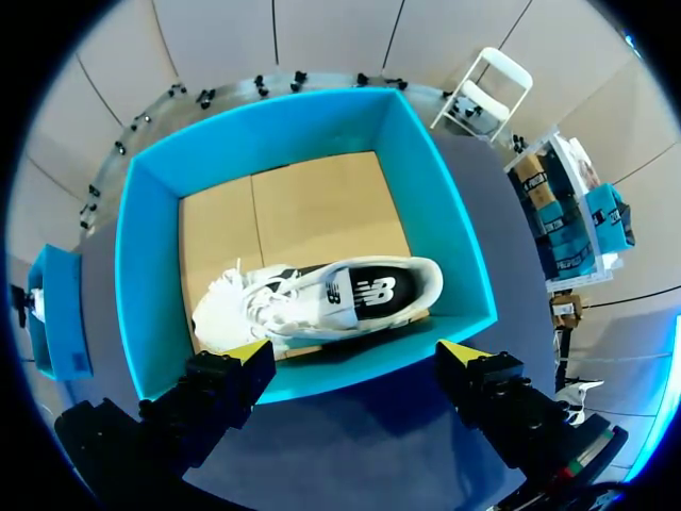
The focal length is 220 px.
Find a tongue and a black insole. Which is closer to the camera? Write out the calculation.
Tongue: pixel (327, 300), depth ≈ 19.1 cm
Black insole: pixel (384, 290), depth ≈ 26.3 cm
Depths: 19.1 < 26.3
Closer to the camera: tongue
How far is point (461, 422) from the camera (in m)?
0.28
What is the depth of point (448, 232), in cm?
22.5
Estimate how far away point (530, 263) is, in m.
0.37
